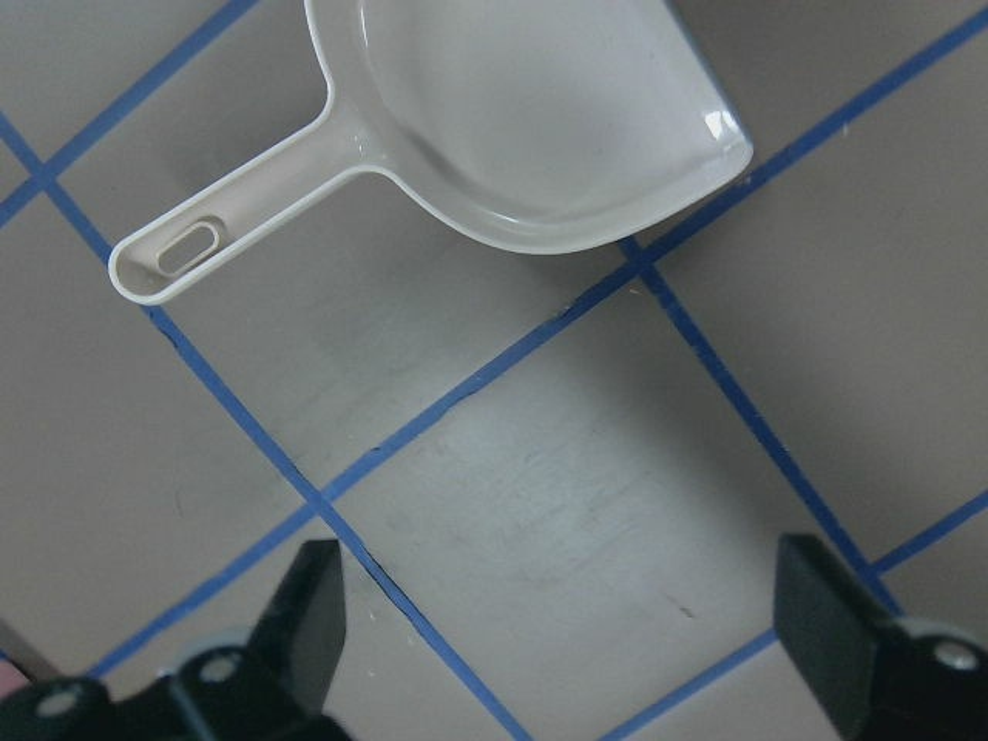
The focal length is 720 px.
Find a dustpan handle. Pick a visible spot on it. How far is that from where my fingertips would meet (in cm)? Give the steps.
Where the fingertips would meet: pixel (558, 544), depth ≈ 15.9 cm
Dustpan handle: pixel (207, 230), depth ≈ 34.3 cm
Forward = object depth − fingertip depth = 34.3 − 15.9 = 18.4 cm
Right of the fingertips ≈ -15.4 cm
Down from the fingertips ≈ -10.4 cm
Straight-line distance = √(forward² + right² + down²) = √(18.4² + (-15.4)² + (-10.4)²) = 26.2 cm
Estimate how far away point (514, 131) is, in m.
0.38
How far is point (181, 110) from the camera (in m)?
0.39
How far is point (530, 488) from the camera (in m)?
0.43
